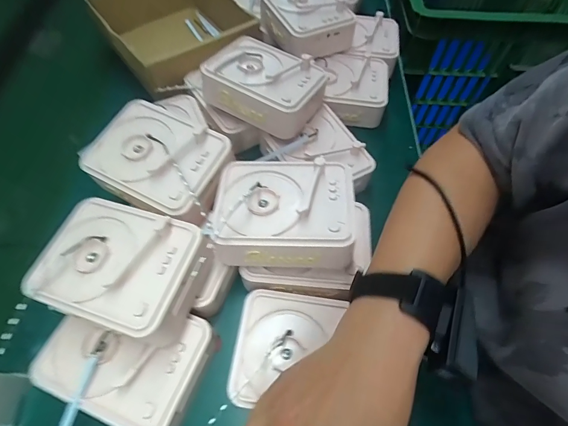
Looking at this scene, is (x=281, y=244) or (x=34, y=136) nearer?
(x=281, y=244)

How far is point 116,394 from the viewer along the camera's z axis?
0.271 metres

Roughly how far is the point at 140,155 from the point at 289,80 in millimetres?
181

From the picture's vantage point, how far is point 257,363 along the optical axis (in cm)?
28.3

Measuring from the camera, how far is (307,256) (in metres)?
0.294

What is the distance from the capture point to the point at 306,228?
0.288 m

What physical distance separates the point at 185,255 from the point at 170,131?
13.7 centimetres

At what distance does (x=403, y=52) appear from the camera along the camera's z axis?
529 mm

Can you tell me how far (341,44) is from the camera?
18.58 inches

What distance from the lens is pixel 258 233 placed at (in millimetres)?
289

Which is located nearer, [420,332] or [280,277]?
[420,332]

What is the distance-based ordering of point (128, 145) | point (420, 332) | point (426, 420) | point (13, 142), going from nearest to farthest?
point (420, 332) → point (426, 420) → point (128, 145) → point (13, 142)

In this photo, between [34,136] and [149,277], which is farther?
[34,136]

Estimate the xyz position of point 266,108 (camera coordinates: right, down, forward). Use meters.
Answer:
(-0.019, -0.112, 0.367)

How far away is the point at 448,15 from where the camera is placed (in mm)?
469

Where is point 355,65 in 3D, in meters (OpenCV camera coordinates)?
(0.100, -0.206, 0.474)

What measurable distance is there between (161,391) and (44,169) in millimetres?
344

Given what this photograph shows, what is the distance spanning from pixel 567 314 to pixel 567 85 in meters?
0.150

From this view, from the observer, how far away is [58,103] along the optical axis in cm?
49.1

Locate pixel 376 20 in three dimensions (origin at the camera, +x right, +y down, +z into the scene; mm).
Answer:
(141, -293, 518)

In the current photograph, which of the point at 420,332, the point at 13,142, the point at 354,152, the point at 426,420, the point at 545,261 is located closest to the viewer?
the point at 420,332

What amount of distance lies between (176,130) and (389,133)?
27.9 centimetres

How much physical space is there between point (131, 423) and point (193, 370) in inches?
2.24
